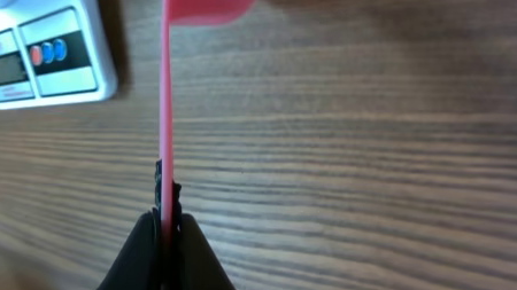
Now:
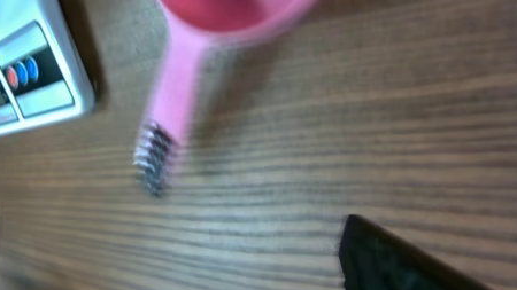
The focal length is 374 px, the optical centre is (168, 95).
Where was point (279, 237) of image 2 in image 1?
[279, 235]
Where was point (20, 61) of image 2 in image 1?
[47, 41]
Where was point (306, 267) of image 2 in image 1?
[300, 264]
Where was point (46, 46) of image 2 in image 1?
[78, 31]
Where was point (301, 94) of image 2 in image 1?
[320, 107]
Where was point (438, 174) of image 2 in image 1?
[433, 193]
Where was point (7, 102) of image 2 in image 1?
[26, 79]
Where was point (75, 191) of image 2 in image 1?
[80, 172]
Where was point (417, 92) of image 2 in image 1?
[426, 119]
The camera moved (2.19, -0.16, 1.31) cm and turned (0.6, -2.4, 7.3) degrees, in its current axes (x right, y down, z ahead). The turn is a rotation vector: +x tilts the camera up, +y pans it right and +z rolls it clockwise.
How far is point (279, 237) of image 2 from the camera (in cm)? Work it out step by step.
In image 1: (279, 235)
Lens distortion: small
Without the rotation = (279, 235) rotated by (-0.6, 2.4, -7.3) degrees = (314, 225)
Disparity in x = 314 - 279 = 35 px
Pixels from centre = 314 - 168 = 146 px
Depth = (focal length × move right - pixels from centre × move ahead) / disparity = (374 × 2.19 - 146 × 1.31) / 35 = (819.06 - 191.26) / 35 = 627.8 / 35 = 17.9 cm
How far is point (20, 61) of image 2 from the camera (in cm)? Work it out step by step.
In image 1: (47, 41)
Lens distortion: small
Without the rotation = (47, 41) rotated by (-0.6, 2.4, -7.3) degrees = (59, 60)
Disparity in x = 59 - 20 = 39 px
Pixels from centre = 59 - 168 = -109 px
Depth = (focal length × move right - pixels from centre × move ahead) / disparity = (374 × 2.19 - (-109) × 1.31) / 39 = (819.06 - (-142.79)) / 39 = 961.85 / 39 = 24.7 cm
